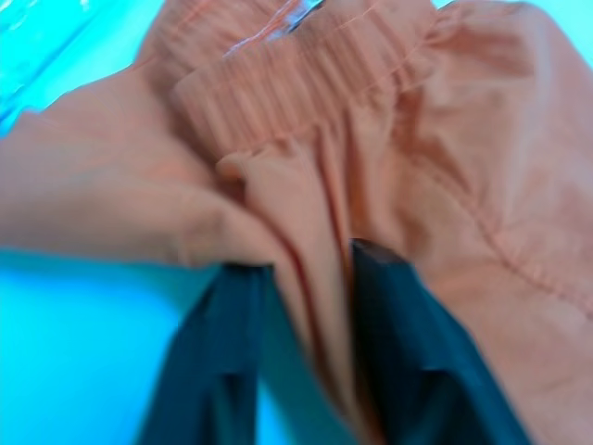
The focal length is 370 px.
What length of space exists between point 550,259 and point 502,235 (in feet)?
0.049

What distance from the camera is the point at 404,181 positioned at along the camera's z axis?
10.1 centimetres

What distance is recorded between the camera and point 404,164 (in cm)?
10.3

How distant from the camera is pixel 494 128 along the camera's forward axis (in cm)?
10.4

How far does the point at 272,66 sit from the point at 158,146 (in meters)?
0.038

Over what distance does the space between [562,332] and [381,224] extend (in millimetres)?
51

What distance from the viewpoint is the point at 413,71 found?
0.108 metres

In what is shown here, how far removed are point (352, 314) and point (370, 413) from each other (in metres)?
0.020

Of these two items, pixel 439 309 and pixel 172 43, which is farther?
pixel 172 43

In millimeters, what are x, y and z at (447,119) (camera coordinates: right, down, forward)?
(45, -29, 104)

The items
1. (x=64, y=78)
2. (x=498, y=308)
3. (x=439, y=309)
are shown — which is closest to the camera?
(x=439, y=309)

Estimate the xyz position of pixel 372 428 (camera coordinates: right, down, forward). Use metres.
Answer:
(0.016, 0.041, 0.071)

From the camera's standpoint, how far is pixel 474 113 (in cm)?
10.5

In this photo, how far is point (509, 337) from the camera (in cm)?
8.8

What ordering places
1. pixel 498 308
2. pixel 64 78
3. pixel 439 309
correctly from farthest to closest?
pixel 64 78, pixel 498 308, pixel 439 309

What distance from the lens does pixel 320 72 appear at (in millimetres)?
102

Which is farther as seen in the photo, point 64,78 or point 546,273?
point 64,78

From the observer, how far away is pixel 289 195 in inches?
3.37

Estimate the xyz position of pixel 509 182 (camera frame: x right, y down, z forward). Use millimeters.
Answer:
(60, -11, 100)

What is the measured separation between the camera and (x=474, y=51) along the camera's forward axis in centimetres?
11.5

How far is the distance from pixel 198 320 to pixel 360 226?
0.158 feet

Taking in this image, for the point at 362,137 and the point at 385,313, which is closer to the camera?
the point at 385,313

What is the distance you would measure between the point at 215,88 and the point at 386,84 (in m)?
0.049
